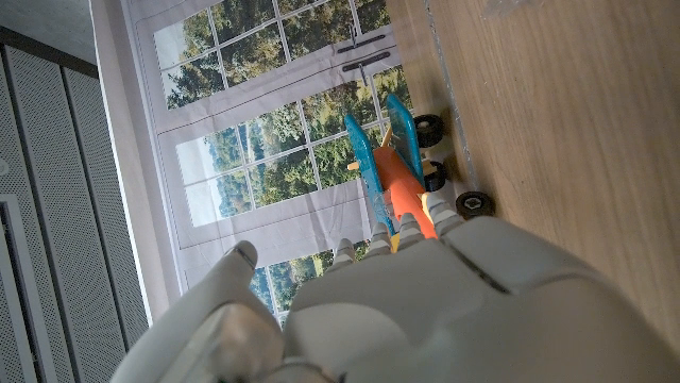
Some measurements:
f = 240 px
Where along the depth axis is the point at [209, 116], counting from the camera? 69.9 cm.
Where along the depth axis is the point at [572, 242], counting from the camera? 18.1 cm.
Where along the depth axis is the point at [334, 240], counting from the camera? 63.6 cm.
Where along the depth axis is the point at [136, 201], counting from the camera? 73.4 cm.
Where along the depth axis is the point at [573, 157], counting from the camera? 16.1 cm.
Where along the depth axis is the point at [61, 207], counting from the camera? 110.7 cm.
camera to the point at [591, 22] distance pls 12.7 cm.
How long would a straight line from the point at [334, 240] to the point at [209, 116] be? 49.6 cm.
